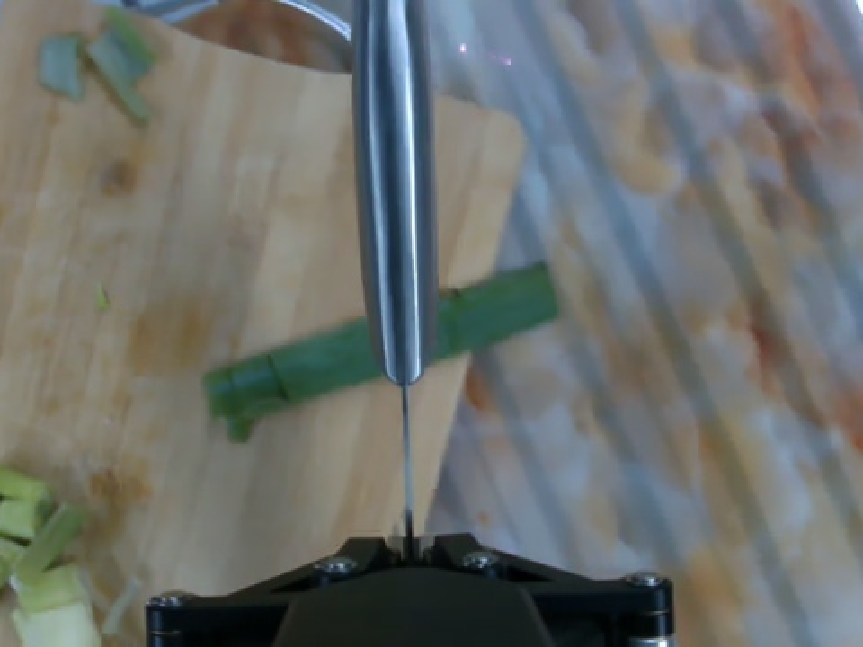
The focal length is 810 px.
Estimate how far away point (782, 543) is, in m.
0.361
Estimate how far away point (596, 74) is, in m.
0.358
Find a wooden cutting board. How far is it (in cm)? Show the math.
Position in the image: (187, 212)
Endpoints: (118, 591), (249, 56)
Span in pixels = sqrt((249 - 118)^2 + (591 - 56)^2) = 551 px
True span ≈ 24.0 cm
Distance = focal length * true span / span in pixels = 810 * 24.0 / 551 = 35.3 cm
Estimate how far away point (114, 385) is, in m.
0.357
